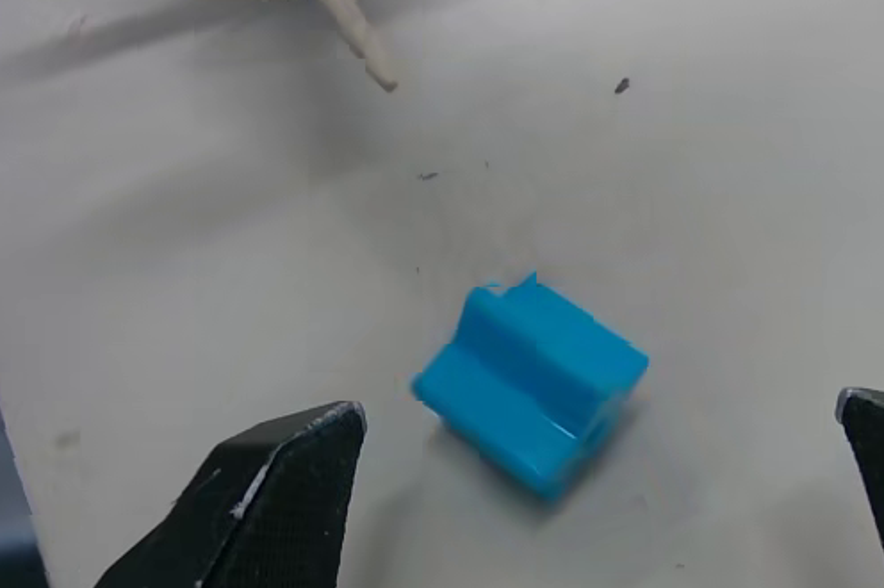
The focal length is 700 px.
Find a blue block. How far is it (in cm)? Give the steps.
Location: (533, 382)
Edges: (458, 328), (607, 435)
Size in pixels = √((607 - 458)² + (435 - 328)²) = 183 px
Actual size ≈ 3.3 cm
Depth = focal length × actual size / size in pixels = 700 × 3.3 / 183 = 12.6 cm
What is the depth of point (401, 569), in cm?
12.5
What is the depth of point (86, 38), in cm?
21.2
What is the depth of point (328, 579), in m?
0.087
